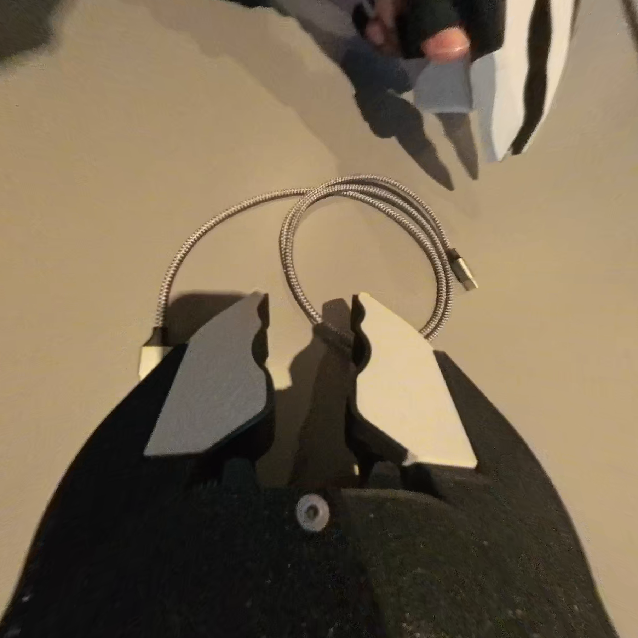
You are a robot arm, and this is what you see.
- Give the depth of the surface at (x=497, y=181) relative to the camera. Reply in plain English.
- Roughly 227 mm.
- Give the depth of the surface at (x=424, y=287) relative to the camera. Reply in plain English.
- Roughly 186 mm.
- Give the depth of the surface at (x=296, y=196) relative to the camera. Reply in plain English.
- Roughly 178 mm.
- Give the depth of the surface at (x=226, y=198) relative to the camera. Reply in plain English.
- Roughly 164 mm.
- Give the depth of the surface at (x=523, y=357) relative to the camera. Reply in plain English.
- Roughly 192 mm.
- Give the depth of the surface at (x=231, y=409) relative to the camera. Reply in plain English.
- Roughly 70 mm.
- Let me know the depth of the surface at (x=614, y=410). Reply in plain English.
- About 200 mm from the camera.
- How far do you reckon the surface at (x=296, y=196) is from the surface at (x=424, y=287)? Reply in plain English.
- ~101 mm
